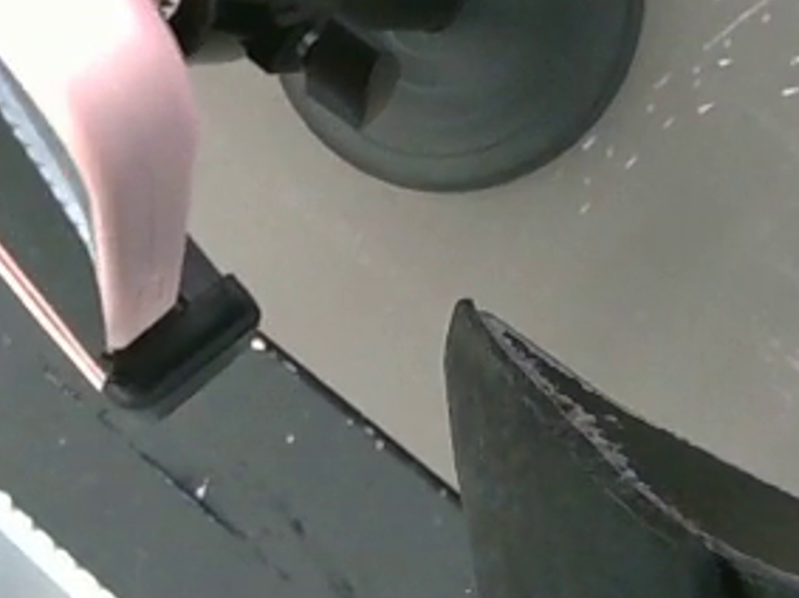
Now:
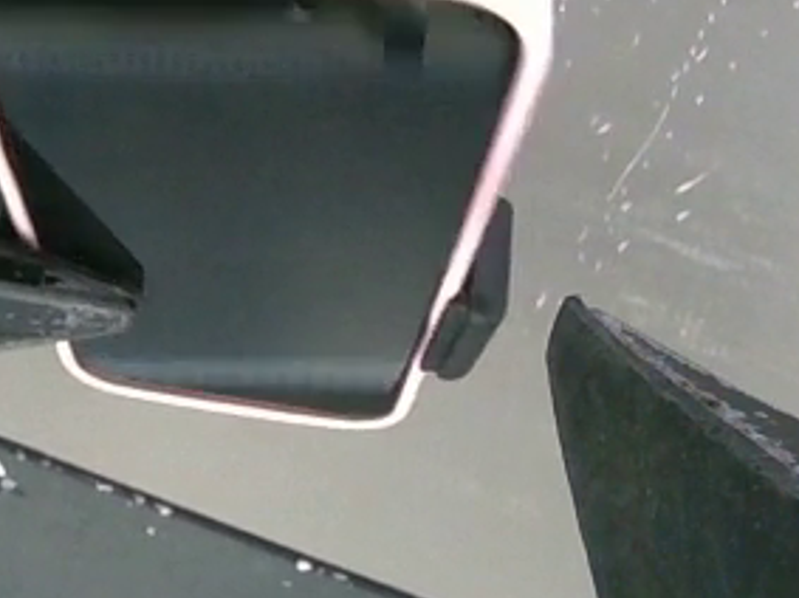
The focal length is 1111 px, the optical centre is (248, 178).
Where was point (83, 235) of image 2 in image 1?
moved
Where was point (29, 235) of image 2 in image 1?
moved
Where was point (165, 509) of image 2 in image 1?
hidden
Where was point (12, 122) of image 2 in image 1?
moved
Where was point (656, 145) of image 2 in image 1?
out of view
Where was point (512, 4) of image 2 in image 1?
moved
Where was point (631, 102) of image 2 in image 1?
out of view
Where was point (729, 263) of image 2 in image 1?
out of view
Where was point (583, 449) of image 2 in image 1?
on the gripper
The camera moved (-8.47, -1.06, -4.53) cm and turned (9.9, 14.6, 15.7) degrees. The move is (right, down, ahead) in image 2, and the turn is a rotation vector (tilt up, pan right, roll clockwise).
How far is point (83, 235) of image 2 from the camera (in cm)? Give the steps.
Same point in image 1: it moved, so can't triangulate
Depth ≈ 19.3 cm
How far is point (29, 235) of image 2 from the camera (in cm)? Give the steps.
Same point in image 1: it moved, so can't triangulate
Depth ≈ 19.4 cm
